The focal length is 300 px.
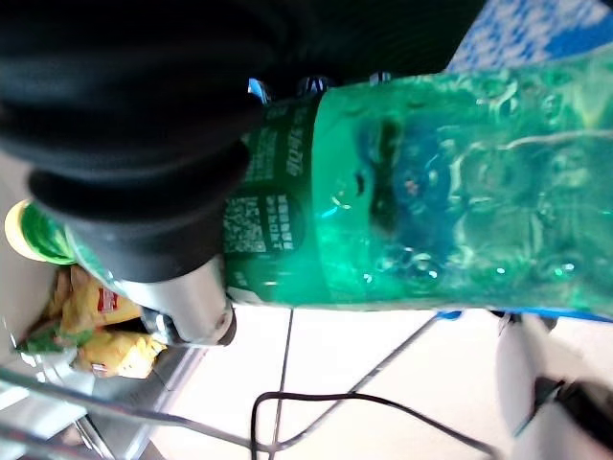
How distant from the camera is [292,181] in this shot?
0.096 metres

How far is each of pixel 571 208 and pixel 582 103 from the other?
0.082 feet

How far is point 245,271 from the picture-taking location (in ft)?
0.340

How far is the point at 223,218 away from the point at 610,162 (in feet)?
0.315

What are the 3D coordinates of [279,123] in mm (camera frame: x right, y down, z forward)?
(-4, -40, 100)

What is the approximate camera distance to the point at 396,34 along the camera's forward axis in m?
0.140

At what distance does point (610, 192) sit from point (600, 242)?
12mm

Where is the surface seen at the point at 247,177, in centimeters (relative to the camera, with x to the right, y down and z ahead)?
(-1.4, -2.2, 9.8)

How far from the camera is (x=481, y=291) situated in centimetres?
9.0

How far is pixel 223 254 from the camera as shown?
9.6 cm

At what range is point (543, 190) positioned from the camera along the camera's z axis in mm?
78

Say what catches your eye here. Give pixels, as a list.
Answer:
- green bottle (431, 216)

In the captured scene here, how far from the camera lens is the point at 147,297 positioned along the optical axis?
8.9 centimetres

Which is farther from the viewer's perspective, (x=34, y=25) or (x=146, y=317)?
(x=146, y=317)

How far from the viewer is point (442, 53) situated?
142mm

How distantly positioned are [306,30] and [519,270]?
0.115 meters

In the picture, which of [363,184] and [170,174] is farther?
[363,184]
